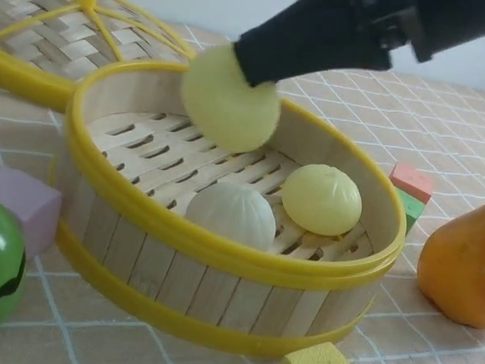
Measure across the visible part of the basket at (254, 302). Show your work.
Physical size ≈ 19.7 cm
Edges: (56, 157), (384, 271)
Apparent size = √((384 − 56)² + (271 − 157)²) = 347 px
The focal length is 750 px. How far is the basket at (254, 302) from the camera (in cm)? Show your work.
Depth = focal length × physical size ÷ apparent size = 750 × 19.7 ÷ 347 = 42.6 cm
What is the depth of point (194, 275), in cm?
38.9
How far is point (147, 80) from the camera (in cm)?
51.6
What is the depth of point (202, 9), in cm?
80.3
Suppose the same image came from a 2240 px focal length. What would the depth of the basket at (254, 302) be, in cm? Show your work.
Depth = focal length × physical size ÷ apparent size = 2240 × 19.7 ÷ 347 = 127.2 cm
